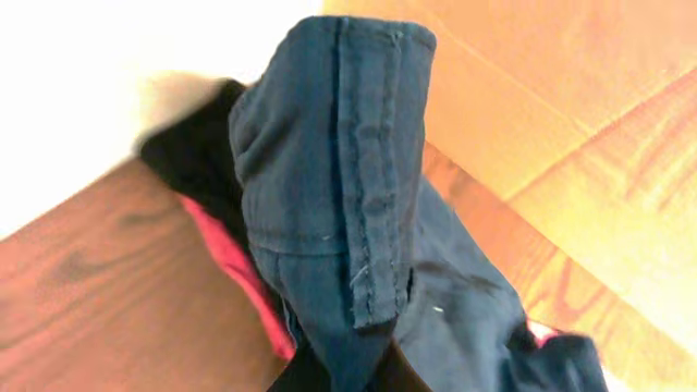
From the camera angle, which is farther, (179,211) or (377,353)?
(179,211)

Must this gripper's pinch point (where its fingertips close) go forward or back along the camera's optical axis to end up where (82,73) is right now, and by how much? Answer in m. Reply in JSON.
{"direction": "forward", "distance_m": 0.206}

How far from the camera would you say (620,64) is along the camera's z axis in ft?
1.121

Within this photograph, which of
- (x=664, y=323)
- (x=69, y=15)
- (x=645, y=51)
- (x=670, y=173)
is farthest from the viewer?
(x=664, y=323)

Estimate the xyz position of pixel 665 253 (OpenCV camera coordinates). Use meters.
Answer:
(0.397, 0.073, 0.434)

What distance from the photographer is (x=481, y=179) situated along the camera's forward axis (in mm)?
539

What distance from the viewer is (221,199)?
430 millimetres

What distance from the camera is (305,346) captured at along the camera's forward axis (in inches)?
2.71

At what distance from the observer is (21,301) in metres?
0.359

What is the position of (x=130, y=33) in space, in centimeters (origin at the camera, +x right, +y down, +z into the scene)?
(-19.1, -14.3, 31.1)

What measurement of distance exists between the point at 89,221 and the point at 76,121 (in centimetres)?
13.4

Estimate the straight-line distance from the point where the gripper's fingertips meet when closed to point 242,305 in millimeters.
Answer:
342

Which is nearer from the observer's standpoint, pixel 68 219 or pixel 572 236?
pixel 68 219

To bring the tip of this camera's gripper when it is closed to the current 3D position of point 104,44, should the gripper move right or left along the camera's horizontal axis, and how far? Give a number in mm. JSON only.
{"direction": "left", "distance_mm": 206}

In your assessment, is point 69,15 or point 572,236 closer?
point 69,15

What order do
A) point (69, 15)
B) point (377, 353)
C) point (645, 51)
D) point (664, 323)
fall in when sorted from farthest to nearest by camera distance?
point (664, 323)
point (645, 51)
point (69, 15)
point (377, 353)

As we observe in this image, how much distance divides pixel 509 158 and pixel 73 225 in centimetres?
55.1

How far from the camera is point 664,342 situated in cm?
49.2

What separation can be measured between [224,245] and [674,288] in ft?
1.888

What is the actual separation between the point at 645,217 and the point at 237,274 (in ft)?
1.613

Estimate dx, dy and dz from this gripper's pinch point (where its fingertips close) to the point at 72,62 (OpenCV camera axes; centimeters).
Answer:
(-22.4, -14.3, 19.3)

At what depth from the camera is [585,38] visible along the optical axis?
345 millimetres

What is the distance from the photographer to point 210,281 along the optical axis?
0.406 m

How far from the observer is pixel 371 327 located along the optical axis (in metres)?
0.072

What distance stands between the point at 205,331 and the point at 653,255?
553 millimetres

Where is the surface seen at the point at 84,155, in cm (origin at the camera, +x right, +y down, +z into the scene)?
(-27.6, -4.2, 37.0)

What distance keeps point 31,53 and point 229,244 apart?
0.807ft
